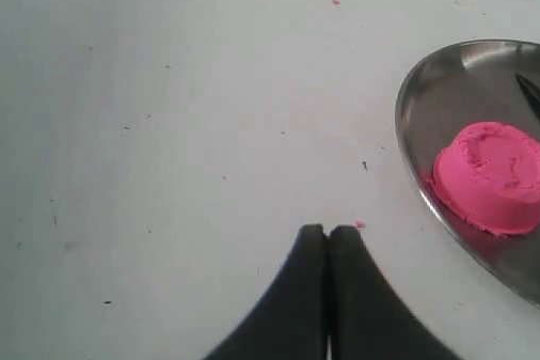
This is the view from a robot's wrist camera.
(1) From the camera's view, which way should the gripper move to get away from the dough: left or right?
Options: left | right
Solution: left
(2) Relative to the gripper in the camera image, which side does the dough leave unoccupied, right or left?
Options: left | right
Solution: left
